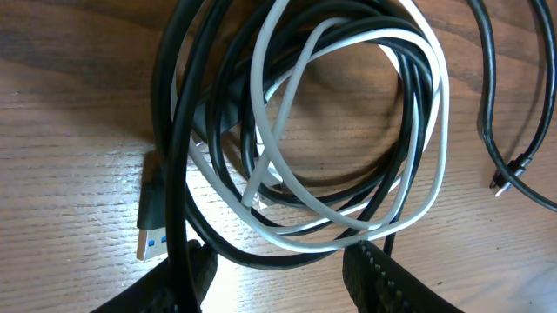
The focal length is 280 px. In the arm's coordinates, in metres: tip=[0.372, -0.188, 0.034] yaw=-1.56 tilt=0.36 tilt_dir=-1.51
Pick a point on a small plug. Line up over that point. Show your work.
Small plug: at (499, 185)
Going straight down, the gripper lands at: (247, 194)
Gap right in the picture ≈ 0.177 m
Gap up in the picture ≈ -0.027 m (measured parallel to the ground, though from here the point appears above the landing spot)
Picture right, in the arm's axes = (cos(yaw), sin(yaw)) = (cos(-1.56), sin(-1.56)) = (0.011, -1.000)
Picture up, in the arm's axes = (-sin(yaw), cos(yaw)) = (1.000, 0.011)
Move = gap right · picture right + gap up · picture up = 0.177 · (0.011, -1.000) + (-0.027) · (1.000, 0.011) = (-0.025, -0.177) m
New position = tip + move = (0.372, -0.188) + (-0.025, -0.177) = (0.347, -0.365) m
Distance to move = √((-0.025)² + (-0.177)²) = 0.179 m
Already lined up (within 0.02 m)? 0.179 ≥ 0.02, so no
